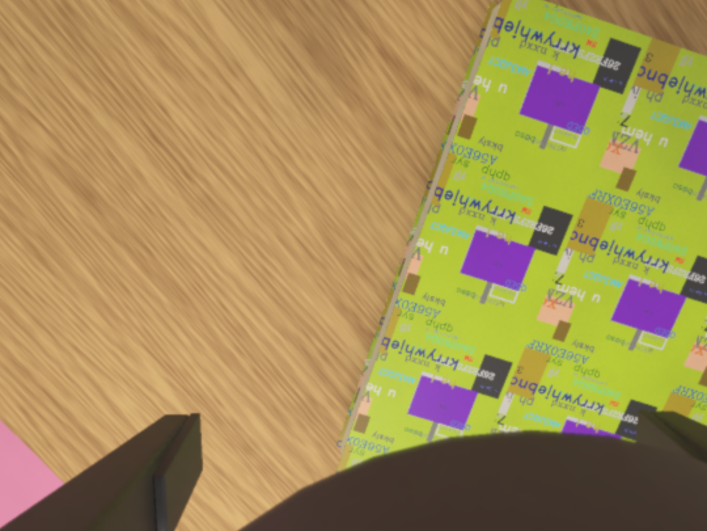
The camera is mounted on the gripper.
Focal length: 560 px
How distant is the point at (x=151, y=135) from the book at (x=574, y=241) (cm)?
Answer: 16.3 centimeters
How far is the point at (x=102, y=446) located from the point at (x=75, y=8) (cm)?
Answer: 18.0 centimeters
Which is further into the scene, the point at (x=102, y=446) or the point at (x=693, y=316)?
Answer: The point at (x=102, y=446)
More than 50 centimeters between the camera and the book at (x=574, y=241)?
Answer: No
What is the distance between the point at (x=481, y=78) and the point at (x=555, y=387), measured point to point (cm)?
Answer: 11.7 centimeters
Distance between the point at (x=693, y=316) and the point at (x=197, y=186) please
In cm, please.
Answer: 19.3 centimeters
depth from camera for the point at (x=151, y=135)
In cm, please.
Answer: 21.7 centimeters
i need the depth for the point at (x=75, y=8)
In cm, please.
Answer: 20.5 centimeters
